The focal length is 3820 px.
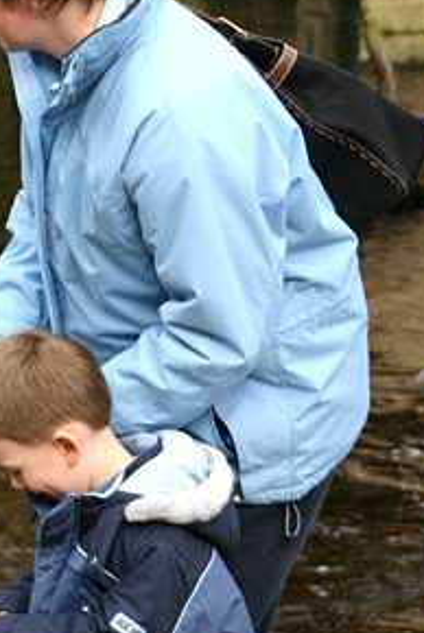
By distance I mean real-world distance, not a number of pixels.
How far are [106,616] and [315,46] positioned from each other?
70.7 ft

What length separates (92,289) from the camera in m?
5.61

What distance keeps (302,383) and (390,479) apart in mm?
7965

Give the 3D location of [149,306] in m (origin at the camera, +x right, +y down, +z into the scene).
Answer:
(-0.09, -0.01, 5.60)

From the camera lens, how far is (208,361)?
208 inches

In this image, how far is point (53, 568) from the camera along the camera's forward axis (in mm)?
5481

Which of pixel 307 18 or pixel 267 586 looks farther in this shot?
pixel 307 18

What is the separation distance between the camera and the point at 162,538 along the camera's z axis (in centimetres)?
531

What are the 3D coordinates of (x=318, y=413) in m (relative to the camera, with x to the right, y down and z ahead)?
(0.16, 0.14, 5.60)

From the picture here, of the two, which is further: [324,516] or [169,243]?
[324,516]

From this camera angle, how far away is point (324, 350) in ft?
18.5

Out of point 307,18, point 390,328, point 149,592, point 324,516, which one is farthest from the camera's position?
point 307,18

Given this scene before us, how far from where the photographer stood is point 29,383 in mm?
5293

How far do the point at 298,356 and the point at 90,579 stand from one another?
474 mm

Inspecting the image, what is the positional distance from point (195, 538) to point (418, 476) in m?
8.21

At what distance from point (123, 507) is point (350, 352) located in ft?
1.80

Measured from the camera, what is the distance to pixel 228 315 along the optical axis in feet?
17.3

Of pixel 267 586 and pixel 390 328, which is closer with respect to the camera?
pixel 267 586

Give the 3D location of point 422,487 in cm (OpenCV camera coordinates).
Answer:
(73, 60, 1331)

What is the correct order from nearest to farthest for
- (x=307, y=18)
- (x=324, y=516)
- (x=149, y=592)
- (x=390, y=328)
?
(x=149, y=592), (x=324, y=516), (x=390, y=328), (x=307, y=18)

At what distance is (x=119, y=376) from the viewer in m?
5.46

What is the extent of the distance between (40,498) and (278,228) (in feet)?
1.73

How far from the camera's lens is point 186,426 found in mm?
5566
